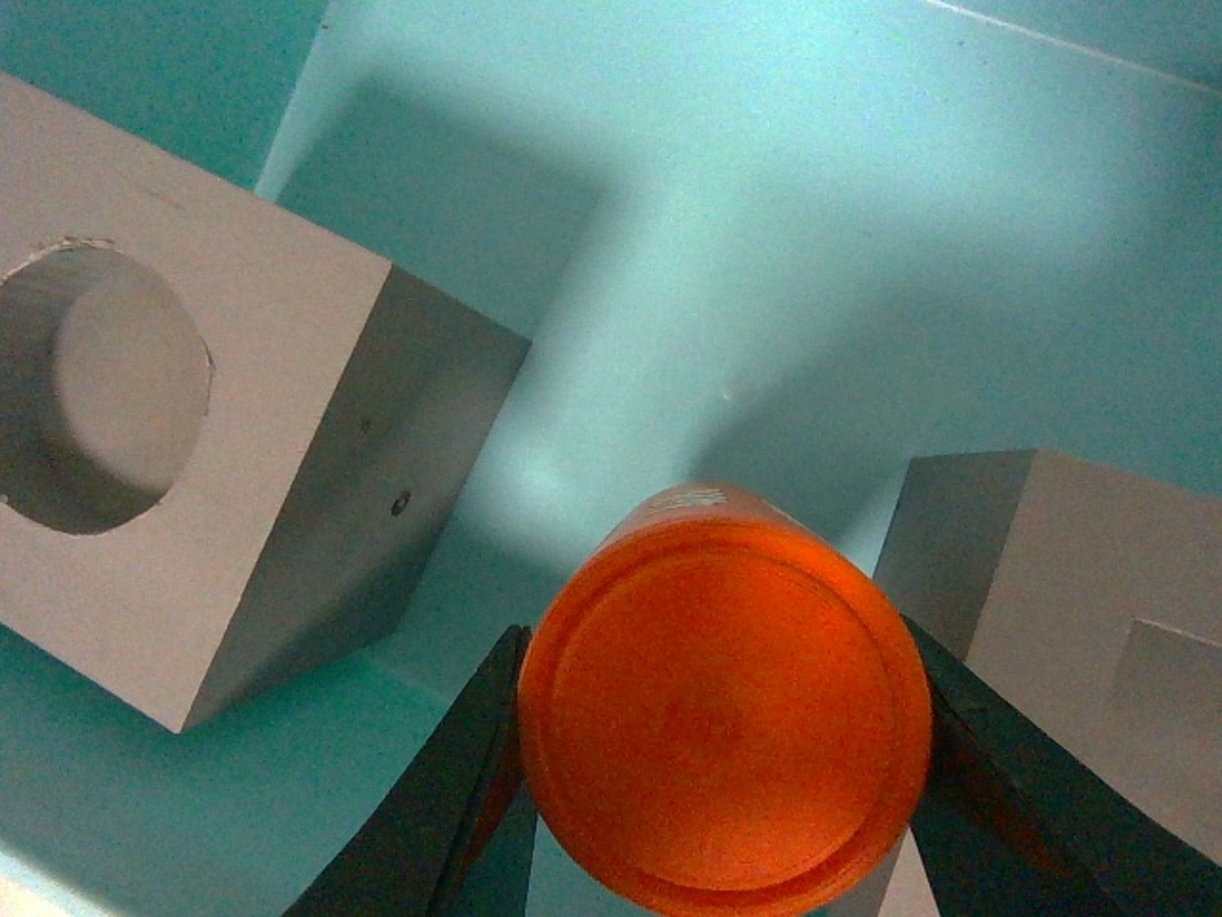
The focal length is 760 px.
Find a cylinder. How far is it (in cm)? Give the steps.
Position in the image: (726, 713)
Endpoints: (520, 712), (930, 712)
Size in the image = 930 − 520 = 410 px
Physical size ≈ 4.4 cm
Distance = focal length × physical size ÷ size in the image = 760 × 4.4 ÷ 410 = 8.2 cm
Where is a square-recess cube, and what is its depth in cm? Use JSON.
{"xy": [1089, 612], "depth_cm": 11.0}
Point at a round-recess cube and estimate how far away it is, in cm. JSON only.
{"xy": [212, 480], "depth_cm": 13.2}
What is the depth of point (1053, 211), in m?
0.187
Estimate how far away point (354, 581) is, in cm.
17.0
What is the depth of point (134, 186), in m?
0.136
